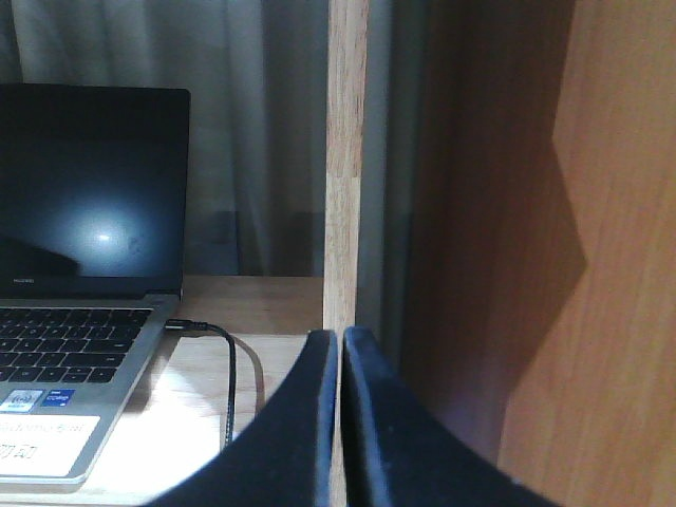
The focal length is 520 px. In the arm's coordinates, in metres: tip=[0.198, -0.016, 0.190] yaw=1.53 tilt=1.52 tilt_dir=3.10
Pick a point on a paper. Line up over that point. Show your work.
Paper: at (38, 444)
Going straight down, the gripper lands: below the image
Error right in the image ≈ -0.181 m
Error up in the image ≈ 0.160 m
Image right, in the arm's axes = (cos(yaw), sin(yaw)) = (cos(1.53), sin(1.53)) = (0.041, 0.999)
Image up, in the arm's axes = (-sin(yaw), cos(yaw)) = (-0.999, 0.041)
Move = error right · image right + error up · image up = -0.181 · (0.041, 0.999) + 0.160 · (-0.999, 0.041) = (-0.167, -0.174) m
Goal = tip + move = (0.198, -0.016) + (-0.167, -0.174) = (0.031, -0.190) m
Distance to move = √((-0.167)² + (-0.174)²) = 0.241 m
Lined up before moving (within 0.02 m)? 0.241 ≥ 0.02, so no
